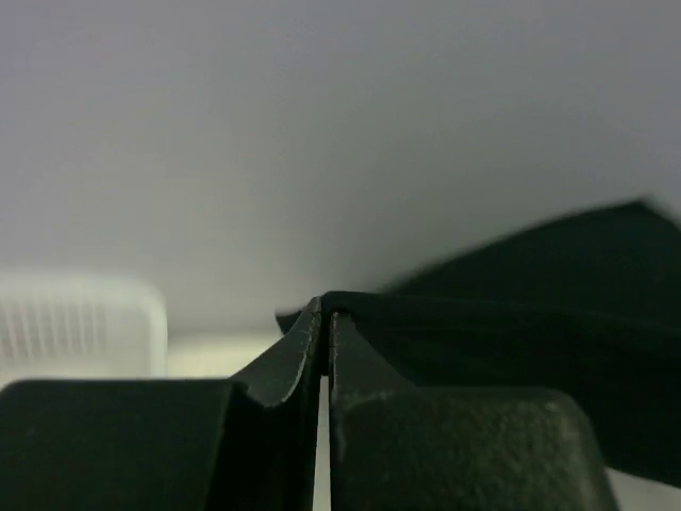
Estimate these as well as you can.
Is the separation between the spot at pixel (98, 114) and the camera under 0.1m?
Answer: no
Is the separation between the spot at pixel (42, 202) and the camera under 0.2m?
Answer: no
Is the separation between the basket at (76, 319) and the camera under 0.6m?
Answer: yes
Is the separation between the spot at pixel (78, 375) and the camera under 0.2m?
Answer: no
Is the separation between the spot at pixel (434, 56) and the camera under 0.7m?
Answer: yes
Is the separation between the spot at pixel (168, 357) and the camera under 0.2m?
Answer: no
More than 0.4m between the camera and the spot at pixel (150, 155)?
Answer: no
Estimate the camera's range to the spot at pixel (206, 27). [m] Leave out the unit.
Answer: 0.224
